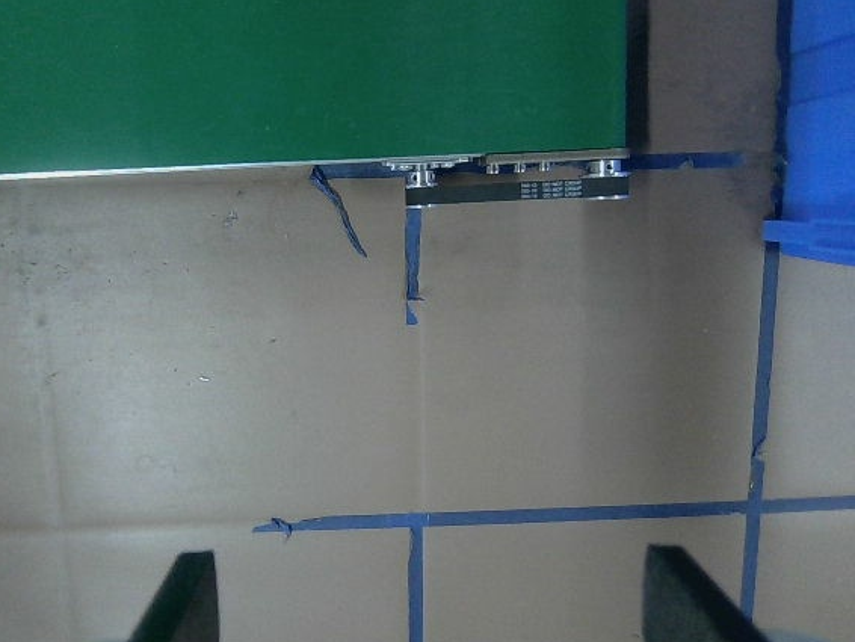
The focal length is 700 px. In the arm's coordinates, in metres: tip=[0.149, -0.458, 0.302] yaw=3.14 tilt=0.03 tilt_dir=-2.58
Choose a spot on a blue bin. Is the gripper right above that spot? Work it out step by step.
Blue bin: at (816, 227)
Going straight down, the gripper lands at: (381, 354)
Offset right in the picture ~ 0.253 m
Offset up in the picture ~ 0.076 m
Picture right, in the arm's axes = (cos(yaw), sin(yaw)) = (cos(3.14), sin(3.14)) = (-1.000, 0.002)
Picture up, in the arm's axes = (-sin(yaw), cos(yaw)) = (-0.002, -1.000)
Move = offset right * picture right + offset up * picture up = 0.253 * (-1.000, 0.002) + 0.076 * (-0.002, -1.000) = (-0.253, -0.075) m
Goal = tip + move = (0.149, -0.458) + (-0.253, -0.075) = (-0.104, -0.533) m
Distance to move = sqrt((-0.253)**2 + (-0.075)**2) = 0.264 m
Lined up (within 0.02 m)? 0.264 >= 0.02, so no
